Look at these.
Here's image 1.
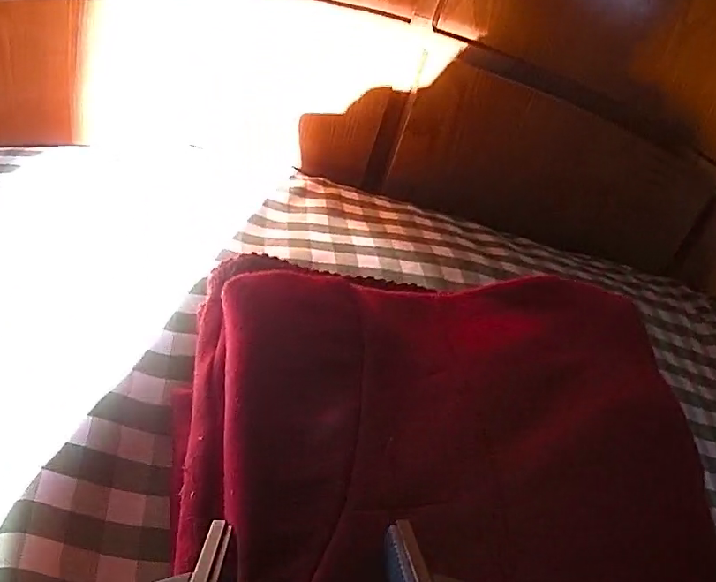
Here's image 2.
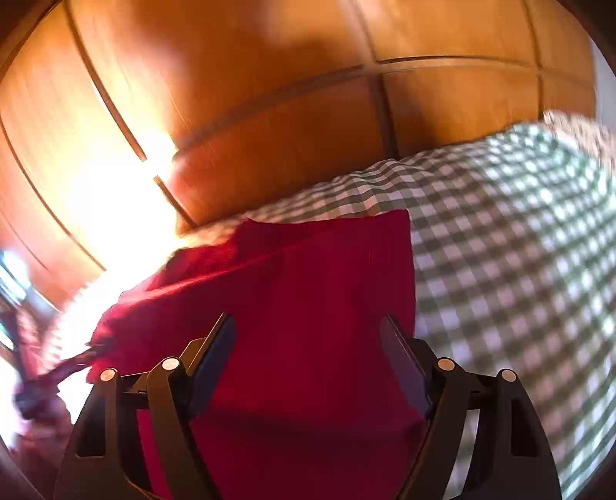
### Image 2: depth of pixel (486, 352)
Roughly 5.0 inches.

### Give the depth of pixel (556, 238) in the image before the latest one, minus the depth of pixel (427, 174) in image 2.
10.3 inches.

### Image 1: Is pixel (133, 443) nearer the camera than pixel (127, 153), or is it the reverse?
Pixel (133, 443).

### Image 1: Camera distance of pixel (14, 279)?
Roughly 10.1 inches.

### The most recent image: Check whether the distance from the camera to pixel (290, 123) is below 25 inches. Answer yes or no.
Yes.

